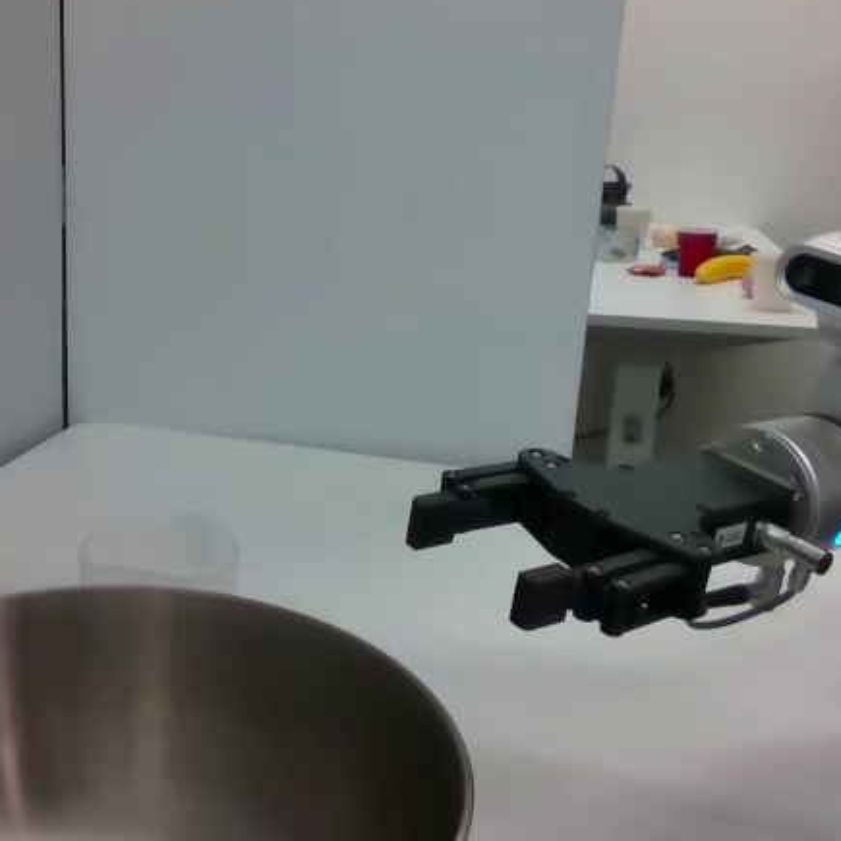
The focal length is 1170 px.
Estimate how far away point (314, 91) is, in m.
0.835
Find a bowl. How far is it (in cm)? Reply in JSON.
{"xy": [60, 727], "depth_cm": 43.6}
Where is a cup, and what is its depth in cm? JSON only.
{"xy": [157, 551], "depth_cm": 52.3}
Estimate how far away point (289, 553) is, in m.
0.711
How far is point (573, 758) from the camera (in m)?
0.508
